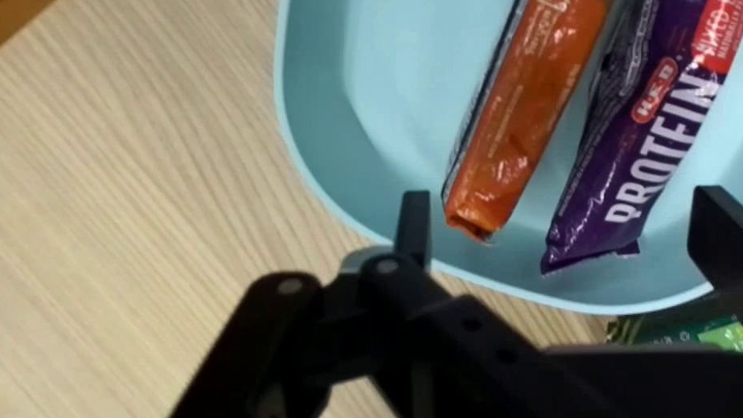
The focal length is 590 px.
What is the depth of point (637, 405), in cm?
8.3
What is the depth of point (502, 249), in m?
0.235
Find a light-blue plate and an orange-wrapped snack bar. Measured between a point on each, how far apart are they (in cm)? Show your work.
Light-blue plate: pixel (408, 6), depth ≈ 22.1 cm
Orange-wrapped snack bar: pixel (532, 86), depth ≈ 17.9 cm
Offset in the image plane ≈ 5.4 cm
Depth offset = 22.1 - 17.9 = 4.2 cm
Distance = √(offset in the image plane² + depth offset²) = √(5.4² + 4.2²) = 6.8 cm
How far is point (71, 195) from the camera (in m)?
0.279
